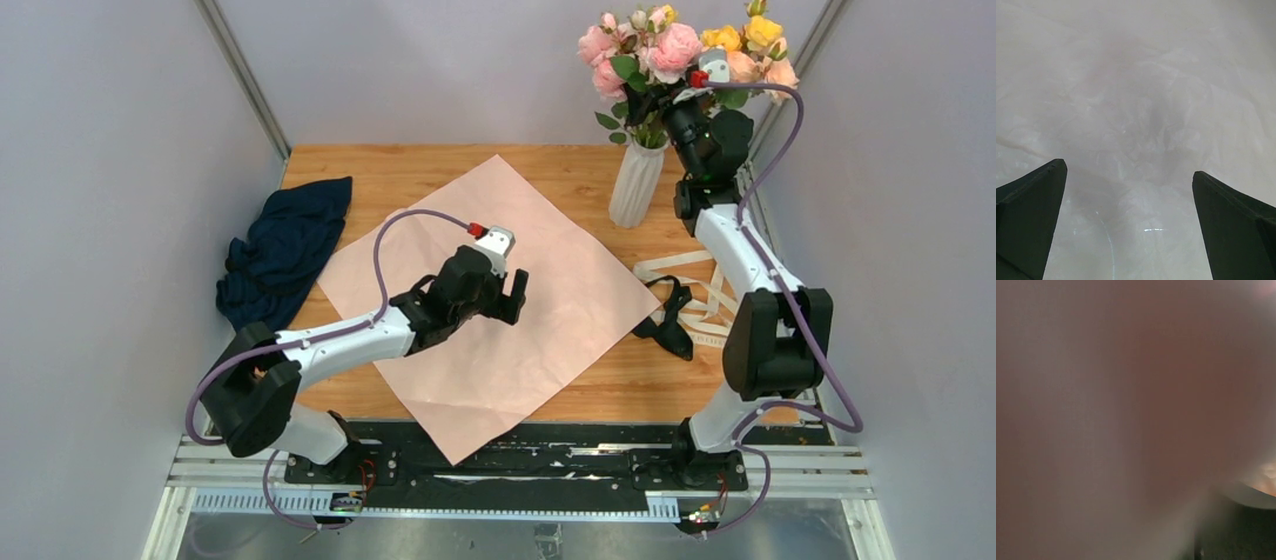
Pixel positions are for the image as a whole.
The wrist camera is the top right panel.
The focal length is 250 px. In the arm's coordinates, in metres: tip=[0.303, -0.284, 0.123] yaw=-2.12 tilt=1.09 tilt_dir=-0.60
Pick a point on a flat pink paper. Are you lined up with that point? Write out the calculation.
Flat pink paper: pixel (1108, 87)
Going straight down, the gripper lands at: (1114, 183)
Gap right in the picture ≈ -0.010 m
Gap up in the picture ≈ 0.099 m
Picture right, in the arm's axes = (cos(yaw), sin(yaw)) = (cos(-2.12), sin(-2.12)) = (-0.522, -0.853)
Picture up, in the arm's axes = (-sin(yaw), cos(yaw)) = (0.853, -0.522)
Move = gap right · picture right + gap up · picture up = -0.010 · (-0.522, -0.853) + 0.099 · (0.853, -0.522) = (0.090, -0.043) m
Target = tip + move = (0.303, -0.284) + (0.090, -0.043) = (0.393, -0.327) m
Length of the move = √(0.090² + (-0.043)²) = 0.100 m
Lined up (within 0.02 m)? 0.100 ≥ 0.02, so no
